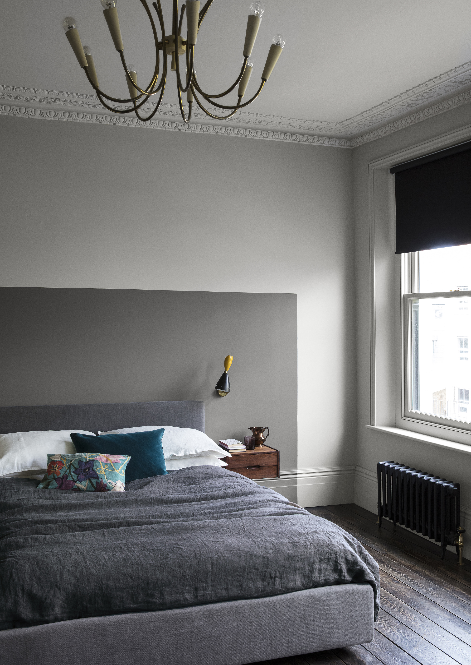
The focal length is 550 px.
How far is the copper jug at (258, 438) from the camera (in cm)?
441.0
